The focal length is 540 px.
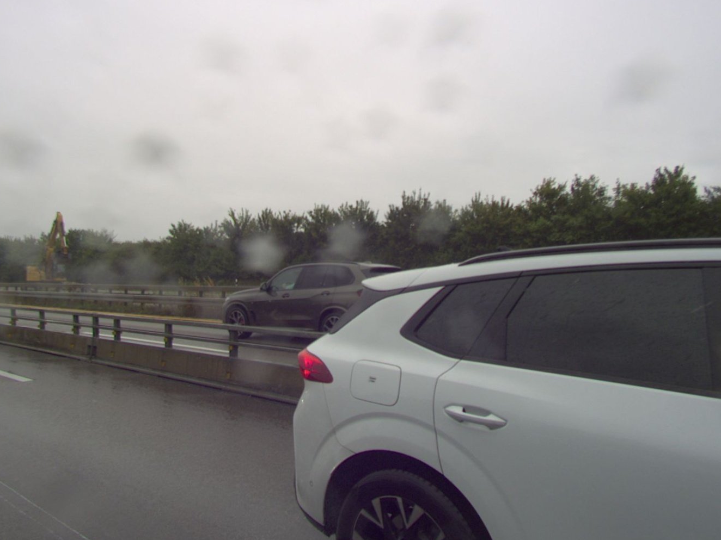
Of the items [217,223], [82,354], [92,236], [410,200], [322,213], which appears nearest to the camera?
[82,354]

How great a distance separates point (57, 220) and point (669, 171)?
5381 cm

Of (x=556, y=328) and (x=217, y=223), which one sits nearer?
(x=556, y=328)

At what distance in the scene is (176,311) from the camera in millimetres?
20413

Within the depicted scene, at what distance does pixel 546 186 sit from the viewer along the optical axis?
39105 mm

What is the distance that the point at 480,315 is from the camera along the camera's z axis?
2202 millimetres

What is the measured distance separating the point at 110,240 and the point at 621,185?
64371 millimetres

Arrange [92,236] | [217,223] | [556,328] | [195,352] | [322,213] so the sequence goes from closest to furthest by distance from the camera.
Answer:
[556,328] < [195,352] < [322,213] < [217,223] < [92,236]

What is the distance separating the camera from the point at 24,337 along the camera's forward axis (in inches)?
425

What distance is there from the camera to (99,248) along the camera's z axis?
72672mm

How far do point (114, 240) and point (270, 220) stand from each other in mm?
32351

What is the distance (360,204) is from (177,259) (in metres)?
26.2

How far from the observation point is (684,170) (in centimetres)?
3440

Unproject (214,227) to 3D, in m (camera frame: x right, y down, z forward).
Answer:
(-16.78, -4.81, 61.31)

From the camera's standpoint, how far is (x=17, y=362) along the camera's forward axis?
1092 cm

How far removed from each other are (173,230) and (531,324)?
65.1 m

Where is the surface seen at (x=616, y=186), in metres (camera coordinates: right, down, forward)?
(17.06, -5.48, 38.01)

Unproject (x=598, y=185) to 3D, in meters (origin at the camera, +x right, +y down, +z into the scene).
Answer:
(15.55, -5.44, 37.25)

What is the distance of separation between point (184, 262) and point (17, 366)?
5171cm

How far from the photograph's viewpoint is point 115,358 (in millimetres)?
8743

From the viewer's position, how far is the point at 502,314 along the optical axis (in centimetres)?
216

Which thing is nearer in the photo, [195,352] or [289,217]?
[195,352]

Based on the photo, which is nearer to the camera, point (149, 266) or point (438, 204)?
point (438, 204)
